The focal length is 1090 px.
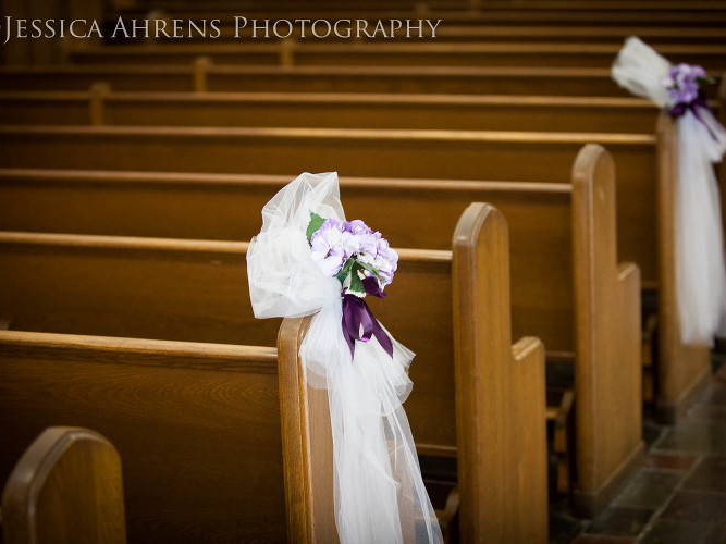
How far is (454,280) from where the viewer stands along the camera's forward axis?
2.45 meters

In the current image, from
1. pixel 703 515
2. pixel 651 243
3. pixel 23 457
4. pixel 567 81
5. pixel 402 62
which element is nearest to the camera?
pixel 23 457

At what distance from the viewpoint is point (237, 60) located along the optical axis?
6291 mm

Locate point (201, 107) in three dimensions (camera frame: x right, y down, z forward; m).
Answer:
(-0.71, -0.72, 4.77)

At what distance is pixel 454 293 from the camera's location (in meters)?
2.46

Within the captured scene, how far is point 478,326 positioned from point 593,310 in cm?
79

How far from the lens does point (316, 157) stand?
4024mm

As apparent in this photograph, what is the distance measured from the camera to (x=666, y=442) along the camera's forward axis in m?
3.72

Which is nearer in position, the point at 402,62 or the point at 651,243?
the point at 651,243

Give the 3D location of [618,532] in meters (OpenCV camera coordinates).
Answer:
(0.73, 0.75, 3.11)

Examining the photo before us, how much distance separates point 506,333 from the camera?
103 inches

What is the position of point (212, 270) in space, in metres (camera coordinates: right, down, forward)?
(-0.39, 0.00, 2.78)

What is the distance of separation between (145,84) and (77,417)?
3.78 metres

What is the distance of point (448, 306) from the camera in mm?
2611

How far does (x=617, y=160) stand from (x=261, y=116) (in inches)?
62.7

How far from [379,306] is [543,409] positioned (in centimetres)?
56

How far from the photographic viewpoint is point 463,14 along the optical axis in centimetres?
689

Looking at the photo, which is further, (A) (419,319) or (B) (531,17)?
(B) (531,17)

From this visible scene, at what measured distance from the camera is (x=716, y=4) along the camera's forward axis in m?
6.90

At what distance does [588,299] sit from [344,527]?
4.38 ft

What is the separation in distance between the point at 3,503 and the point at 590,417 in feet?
7.33

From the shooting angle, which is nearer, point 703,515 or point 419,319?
point 419,319

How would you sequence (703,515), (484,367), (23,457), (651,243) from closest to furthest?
(23,457) < (484,367) < (703,515) < (651,243)
